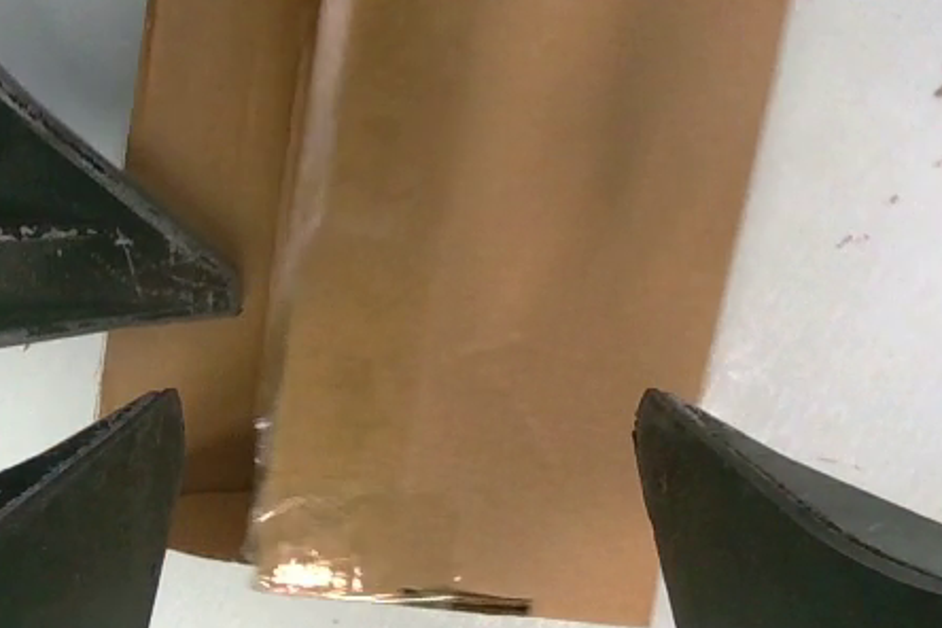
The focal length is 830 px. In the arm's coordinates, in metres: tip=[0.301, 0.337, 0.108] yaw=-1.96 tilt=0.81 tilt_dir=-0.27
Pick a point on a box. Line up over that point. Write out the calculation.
Box: pixel (497, 189)
Where the gripper would land: (422, 365)
Gap right in the picture ~ 0.017 m
Gap up in the picture ~ 0.040 m
Picture right, in the arm's axes = (cos(yaw), sin(yaw)) = (cos(-1.96), sin(-1.96)) = (-0.379, -0.925)
Picture up, in the arm's axes = (-sin(yaw), cos(yaw)) = (0.925, -0.379)
Move = gap right * picture right + gap up * picture up = 0.017 * (-0.379, -0.925) + 0.040 * (0.925, -0.379) = (0.031, -0.031) m
Goal = tip + move = (0.301, 0.337) + (0.031, -0.031) = (0.332, 0.306) m
Distance to move = sqrt(0.031**2 + (-0.031)**2) = 0.044 m
Already lined up (within 0.02 m)? 0.044 >= 0.02, so no
